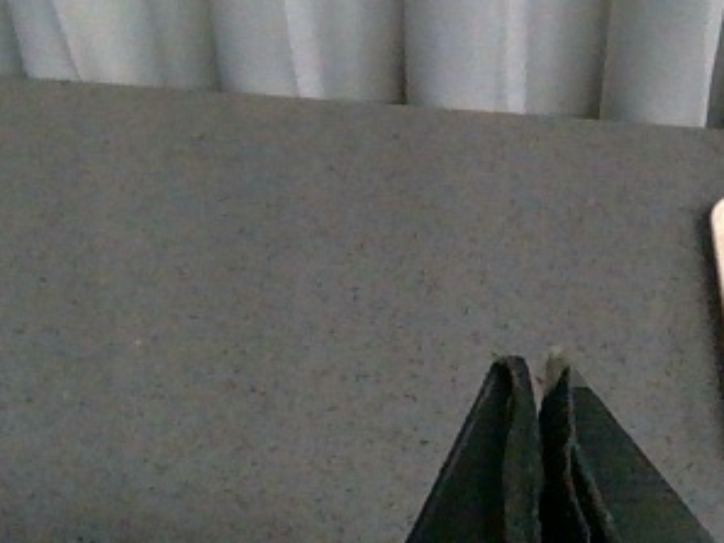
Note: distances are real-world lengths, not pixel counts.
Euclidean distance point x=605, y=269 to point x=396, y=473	17.4 centimeters
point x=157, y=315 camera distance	47.5 centimeters
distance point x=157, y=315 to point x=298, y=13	23.7 centimeters
